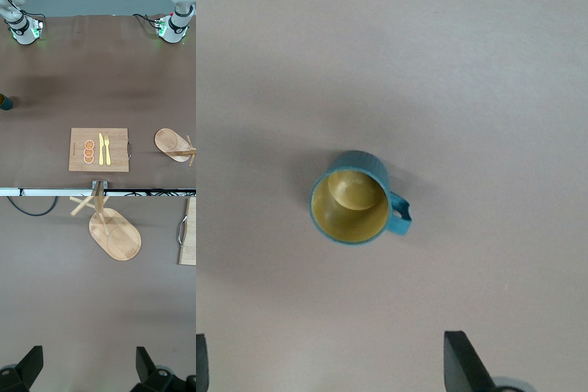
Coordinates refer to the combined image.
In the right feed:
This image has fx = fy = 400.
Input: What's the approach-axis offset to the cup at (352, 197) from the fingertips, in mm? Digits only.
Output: 317
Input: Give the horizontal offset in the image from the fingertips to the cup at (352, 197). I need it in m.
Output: 0.014 right
